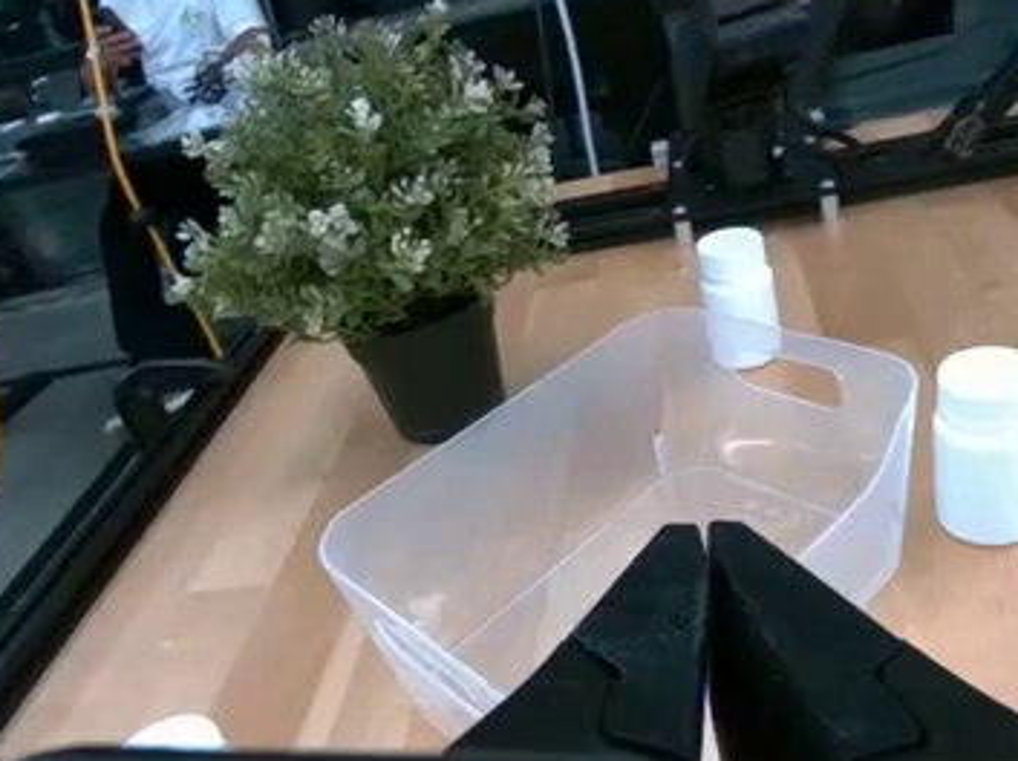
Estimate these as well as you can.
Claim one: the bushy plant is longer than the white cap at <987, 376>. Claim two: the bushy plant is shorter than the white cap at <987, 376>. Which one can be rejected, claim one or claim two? Claim two.
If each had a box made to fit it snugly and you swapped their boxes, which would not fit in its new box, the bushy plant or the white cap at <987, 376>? The bushy plant.
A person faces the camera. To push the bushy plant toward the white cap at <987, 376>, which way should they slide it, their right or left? Left.
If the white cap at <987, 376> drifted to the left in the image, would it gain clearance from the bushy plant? No.
